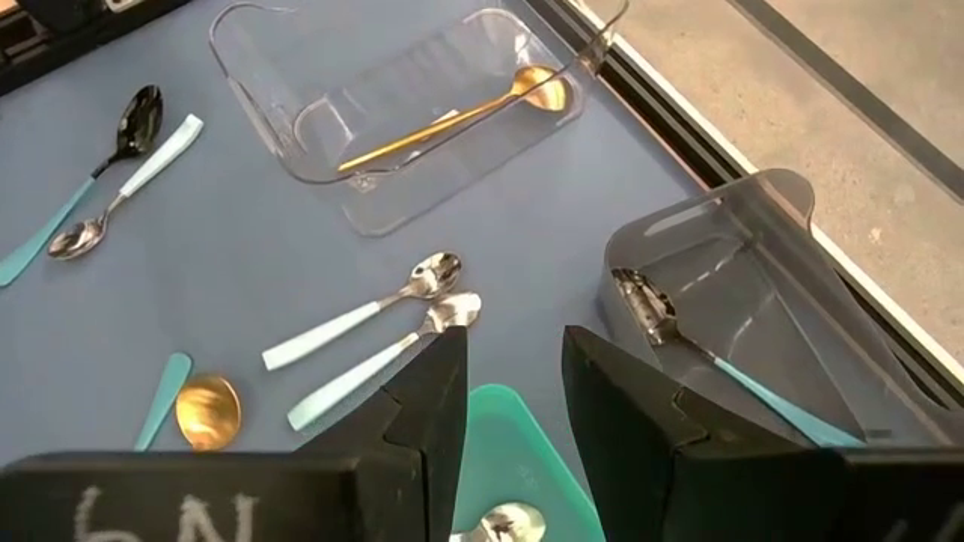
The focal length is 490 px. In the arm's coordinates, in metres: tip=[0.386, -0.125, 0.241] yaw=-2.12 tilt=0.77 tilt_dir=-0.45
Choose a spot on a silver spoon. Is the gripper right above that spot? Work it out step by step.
Silver spoon: pixel (433, 279)
Going straight down, the gripper lands at: (530, 427)
Offset right in the picture ≈ -0.068 m
Offset up in the picture ≈ 0.109 m
Picture right, in the arm's axes = (cos(yaw), sin(yaw)) = (cos(-2.12), sin(-2.12)) = (-0.522, -0.853)
Picture up, in the arm's axes = (-sin(yaw), cos(yaw)) = (0.853, -0.522)
Move = offset right × picture right + offset up × picture up = -0.068 × (-0.522, -0.853) + 0.109 × (0.853, -0.522) = (0.128, 0.001) m
Target = tip + move = (0.386, -0.125) + (0.128, 0.001) = (0.514, -0.124) m
Length of the move = √(0.128² + 0.001²) = 0.128 m
Lined up (within 0.02 m)? 0.128 ≥ 0.02, so no
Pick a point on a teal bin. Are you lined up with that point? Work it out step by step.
Teal bin: pixel (514, 467)
Going straight down, the gripper lands at: (530, 427)
Offset right in the picture ≈ -0.012 m
Offset up in the picture ≈ -0.020 m
Picture right, in the arm's axes = (cos(yaw), sin(yaw)) = (cos(-2.12), sin(-2.12)) = (-0.522, -0.853)
Picture up, in the arm's axes = (-sin(yaw), cos(yaw)) = (0.853, -0.522)
Move = offset right × picture right + offset up × picture up = -0.012 × (-0.522, -0.853) + (-0.020) × (0.853, -0.522) = (-0.011, 0.021) m
Target = tip + move = (0.386, -0.125) + (-0.011, 0.021) = (0.375, -0.104) m
Length of the move = √((-0.011)² + 0.021²) = 0.024 m
Lined up (within 0.02 m)? 0.024 ≥ 0.02, so no
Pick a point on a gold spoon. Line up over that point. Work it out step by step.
Gold spoon: pixel (208, 405)
Going straight down, the gripper lands at: (530, 427)
Offset right in the picture ≈ -0.214 m
Offset up in the picture ≈ 0.018 m
Picture right, in the arm's axes = (cos(yaw), sin(yaw)) = (cos(-2.12), sin(-2.12)) = (-0.522, -0.853)
Picture up, in the arm's axes = (-sin(yaw), cos(yaw)) = (0.853, -0.522)
Move = offset right × picture right + offset up × picture up = -0.214 × (-0.522, -0.853) + 0.018 × (0.853, -0.522) = (0.127, 0.173) m
Target = tip + move = (0.386, -0.125) + (0.127, 0.173) = (0.513, 0.048) m
Length of the move = √(0.127² + 0.173²) = 0.215 m
Lined up already (within 0.02 m)? 0.215 ≥ 0.02, so no
